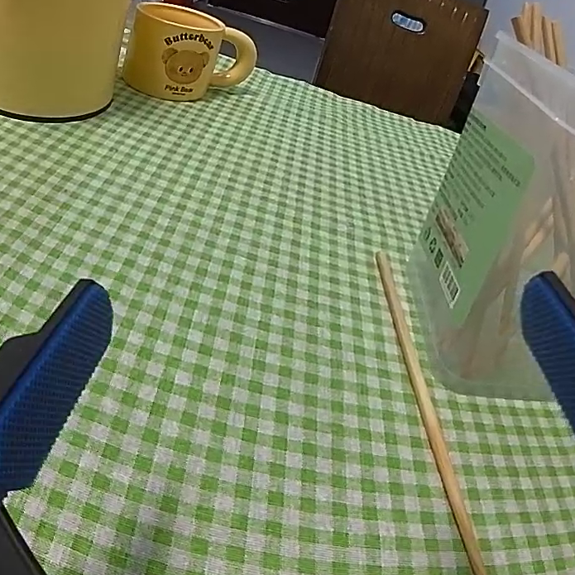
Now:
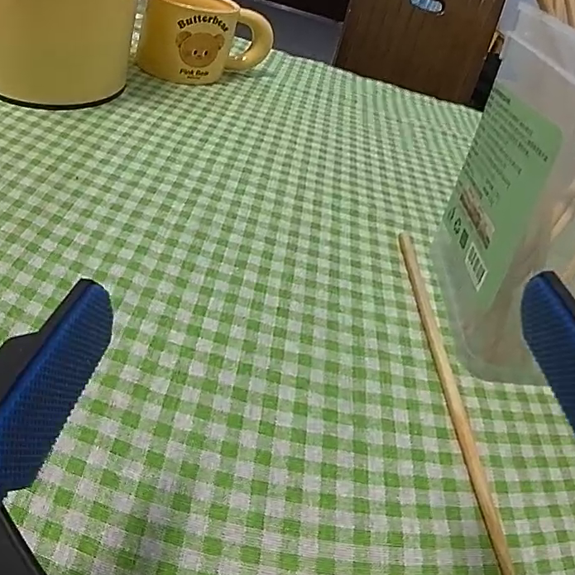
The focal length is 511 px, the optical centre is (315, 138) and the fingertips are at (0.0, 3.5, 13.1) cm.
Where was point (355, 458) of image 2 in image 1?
[334, 465]
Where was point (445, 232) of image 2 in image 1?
[421, 251]
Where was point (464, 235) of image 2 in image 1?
[439, 254]
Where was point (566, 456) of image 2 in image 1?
[536, 466]
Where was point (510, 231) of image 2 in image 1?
[484, 251]
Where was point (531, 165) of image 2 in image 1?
[504, 189]
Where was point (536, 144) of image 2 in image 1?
[509, 169]
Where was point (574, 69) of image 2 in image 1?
[547, 99]
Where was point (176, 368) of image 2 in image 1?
[163, 377]
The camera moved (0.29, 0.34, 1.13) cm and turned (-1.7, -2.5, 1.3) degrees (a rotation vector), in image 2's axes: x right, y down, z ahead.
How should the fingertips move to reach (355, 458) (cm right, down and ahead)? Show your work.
In image 1: (334, 465)
Lens distortion: too large to triangulate
Depth ≈ 18.3 cm
Right of the camera ≈ 1.7 cm
Down from the camera ≈ 13.4 cm
Offset = (right, down, depth) − fingertips = (1.7, 13.4, 18.3) − (0.0, 3.5, 13.1) = (1.7, 9.9, 5.2) cm
If I closed now, would that point be between the fingertips? no
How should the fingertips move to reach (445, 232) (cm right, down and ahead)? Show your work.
In image 1: (421, 251)
Lens distortion: small
Without the rotation = (421, 251) rotated by (1.7, 2.5, -1.3) degrees = (446, 234)
Disparity in y = 234 − 232 = 2 px, too small to triangulate
Depth ≈ 32.2 cm
Right of the camera ≈ 8.5 cm
Down from the camera ≈ 6.1 cm
Offset = (right, down, depth) − fingertips = (8.5, 6.1, 32.2) − (0.0, 3.5, 13.1) = (8.5, 2.6, 19.1) cm
If I closed now, would that point be between the fingertips? no
